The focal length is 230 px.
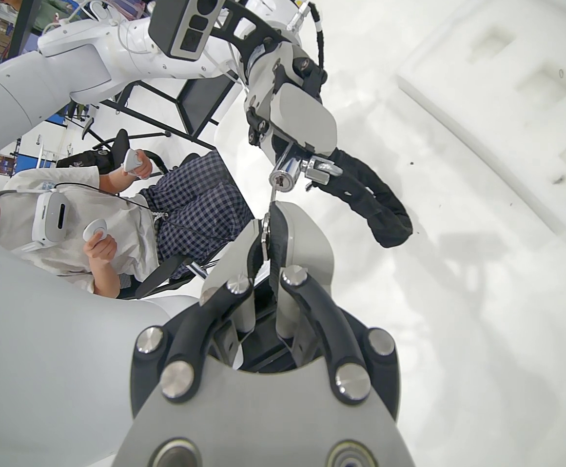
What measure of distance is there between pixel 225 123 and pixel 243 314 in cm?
67.2

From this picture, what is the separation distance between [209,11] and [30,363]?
0.320m

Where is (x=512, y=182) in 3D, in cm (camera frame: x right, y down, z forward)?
(27.6, -6.1, 26.5)

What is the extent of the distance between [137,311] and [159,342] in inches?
13.91

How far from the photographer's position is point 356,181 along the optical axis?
0.185m

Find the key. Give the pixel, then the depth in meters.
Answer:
(264, 234), 0.115 meters

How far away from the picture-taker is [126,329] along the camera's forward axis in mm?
307

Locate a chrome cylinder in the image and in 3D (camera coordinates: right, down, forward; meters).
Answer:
(283, 178), at (-0.001, -0.038, 0.157)

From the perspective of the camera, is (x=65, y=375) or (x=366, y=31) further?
(x=366, y=31)

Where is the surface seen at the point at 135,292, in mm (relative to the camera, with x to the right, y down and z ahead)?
(-566, 225, 860)

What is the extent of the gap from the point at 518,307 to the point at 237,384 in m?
0.375

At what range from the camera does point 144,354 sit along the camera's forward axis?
0.068m

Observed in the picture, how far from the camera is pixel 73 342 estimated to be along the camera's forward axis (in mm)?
223

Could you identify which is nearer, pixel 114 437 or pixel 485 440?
pixel 114 437

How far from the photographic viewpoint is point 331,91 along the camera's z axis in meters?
0.442

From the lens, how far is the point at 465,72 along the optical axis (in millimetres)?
287

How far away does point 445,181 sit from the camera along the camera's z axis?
32.8 cm

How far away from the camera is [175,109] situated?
1951mm

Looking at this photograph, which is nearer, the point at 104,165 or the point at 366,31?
the point at 366,31
